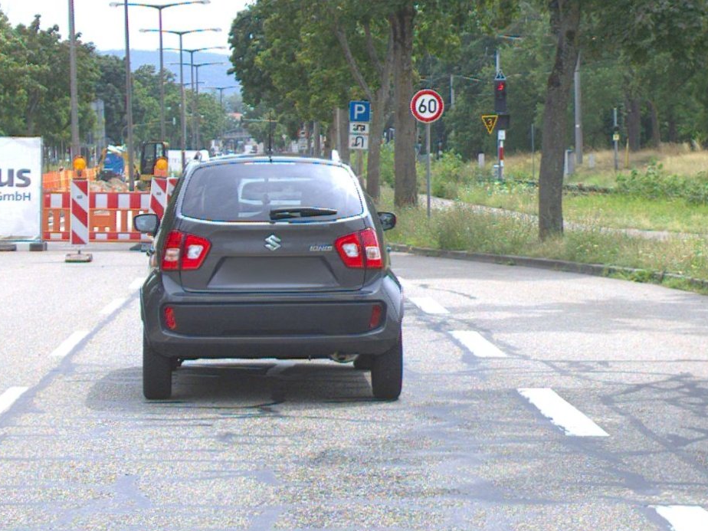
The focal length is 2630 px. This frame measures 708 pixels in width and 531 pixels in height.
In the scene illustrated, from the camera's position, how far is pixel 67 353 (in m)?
20.7

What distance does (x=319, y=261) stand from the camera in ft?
51.2

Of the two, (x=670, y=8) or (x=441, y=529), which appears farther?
(x=670, y=8)

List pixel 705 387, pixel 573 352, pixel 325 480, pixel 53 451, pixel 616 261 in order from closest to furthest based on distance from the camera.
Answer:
pixel 325 480 < pixel 53 451 < pixel 705 387 < pixel 573 352 < pixel 616 261

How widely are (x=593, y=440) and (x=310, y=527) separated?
13.0ft

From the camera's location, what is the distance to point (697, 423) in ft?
51.2

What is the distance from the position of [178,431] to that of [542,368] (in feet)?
16.8

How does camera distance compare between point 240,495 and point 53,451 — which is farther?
point 53,451

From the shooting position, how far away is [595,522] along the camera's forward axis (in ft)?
36.7

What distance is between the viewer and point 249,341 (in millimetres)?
15553

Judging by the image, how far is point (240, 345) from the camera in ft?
51.4

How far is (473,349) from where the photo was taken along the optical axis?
21330 mm

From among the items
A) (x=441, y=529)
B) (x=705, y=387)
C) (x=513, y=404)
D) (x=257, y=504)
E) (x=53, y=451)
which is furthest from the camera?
(x=705, y=387)

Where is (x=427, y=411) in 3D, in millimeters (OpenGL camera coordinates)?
(450, -889, -16047)

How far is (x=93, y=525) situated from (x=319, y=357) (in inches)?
191

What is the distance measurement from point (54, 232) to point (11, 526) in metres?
35.9

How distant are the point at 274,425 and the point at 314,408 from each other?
115cm

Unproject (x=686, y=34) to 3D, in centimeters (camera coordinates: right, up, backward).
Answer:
(487, 336, -3830)

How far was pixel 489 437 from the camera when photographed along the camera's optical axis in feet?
48.6

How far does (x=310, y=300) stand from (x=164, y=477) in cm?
312

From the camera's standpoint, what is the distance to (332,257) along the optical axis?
1561cm

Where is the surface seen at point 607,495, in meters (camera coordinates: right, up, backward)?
(1.17, -1.05, -12.17)

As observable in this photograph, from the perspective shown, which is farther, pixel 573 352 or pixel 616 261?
pixel 616 261
